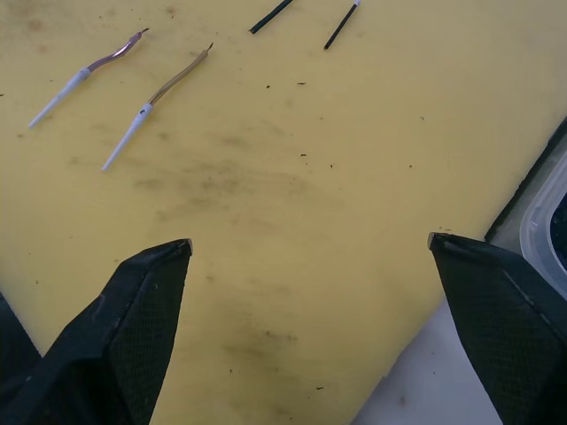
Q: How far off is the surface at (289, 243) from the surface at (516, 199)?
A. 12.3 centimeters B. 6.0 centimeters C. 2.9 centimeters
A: A. 12.3 centimeters
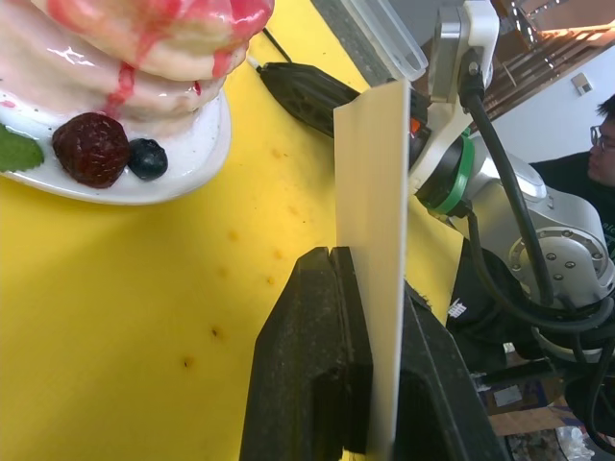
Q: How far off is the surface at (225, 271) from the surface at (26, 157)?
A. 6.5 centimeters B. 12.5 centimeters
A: A. 6.5 centimeters
